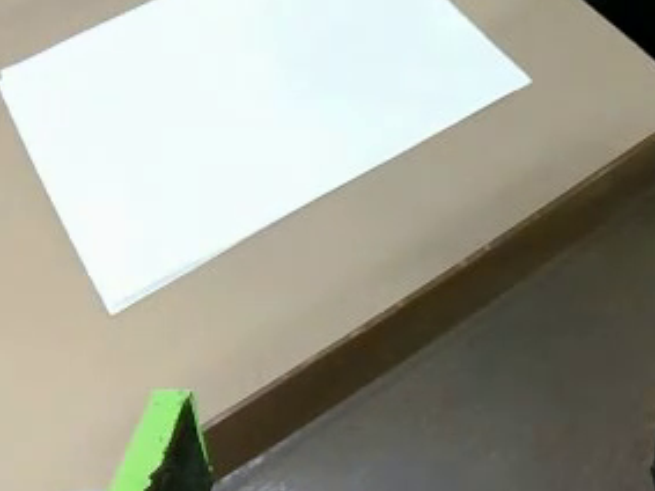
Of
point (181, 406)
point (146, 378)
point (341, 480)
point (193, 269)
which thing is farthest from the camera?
point (193, 269)

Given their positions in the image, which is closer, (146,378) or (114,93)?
(146,378)

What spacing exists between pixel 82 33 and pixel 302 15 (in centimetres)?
15.9

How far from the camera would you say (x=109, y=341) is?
0.447 m

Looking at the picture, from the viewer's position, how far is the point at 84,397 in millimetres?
431

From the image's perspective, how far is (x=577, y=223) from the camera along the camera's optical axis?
1.473 feet

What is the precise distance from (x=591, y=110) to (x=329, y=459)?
0.901ft

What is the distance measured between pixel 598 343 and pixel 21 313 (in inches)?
12.49

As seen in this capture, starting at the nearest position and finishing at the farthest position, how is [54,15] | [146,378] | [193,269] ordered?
[146,378], [193,269], [54,15]

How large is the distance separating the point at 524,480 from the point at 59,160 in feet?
1.097

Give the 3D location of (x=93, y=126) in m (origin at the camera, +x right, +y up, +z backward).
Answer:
(-0.152, 0.074, -0.524)

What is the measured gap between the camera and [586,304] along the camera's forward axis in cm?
43.2

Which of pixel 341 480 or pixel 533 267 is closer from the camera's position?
pixel 341 480

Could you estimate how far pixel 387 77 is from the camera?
20.87 inches

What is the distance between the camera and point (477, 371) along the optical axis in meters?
0.418

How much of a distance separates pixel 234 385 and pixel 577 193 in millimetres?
210

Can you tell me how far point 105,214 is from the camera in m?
0.489

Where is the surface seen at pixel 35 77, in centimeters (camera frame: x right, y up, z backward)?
(-20.4, 11.1, -55.0)

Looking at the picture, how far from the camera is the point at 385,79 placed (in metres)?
0.529

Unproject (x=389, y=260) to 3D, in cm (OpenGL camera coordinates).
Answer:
(3.4, -0.9, -46.2)

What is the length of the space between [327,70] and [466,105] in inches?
3.68

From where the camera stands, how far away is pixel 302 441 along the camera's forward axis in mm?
405
